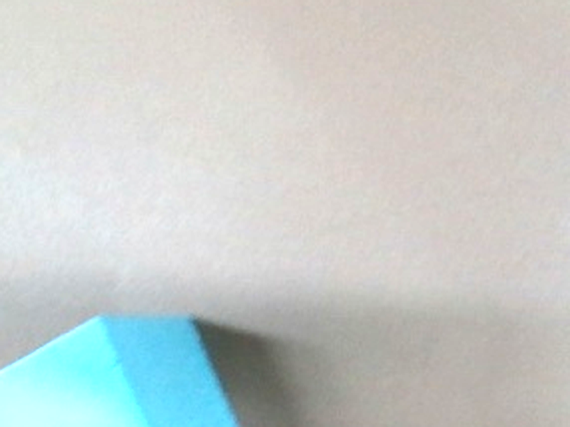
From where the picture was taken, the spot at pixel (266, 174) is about 27.5 centimetres away.
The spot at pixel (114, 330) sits 22.8 centimetres from the camera.
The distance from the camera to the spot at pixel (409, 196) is 25.8 centimetres.
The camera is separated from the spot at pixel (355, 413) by 25.5 centimetres.
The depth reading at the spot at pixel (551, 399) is 23.5 centimetres.
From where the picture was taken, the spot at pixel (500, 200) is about 24.8 centimetres away.
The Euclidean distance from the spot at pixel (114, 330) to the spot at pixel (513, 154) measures 13.6 centimetres.
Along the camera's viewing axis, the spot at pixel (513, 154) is 24.8 centimetres out.
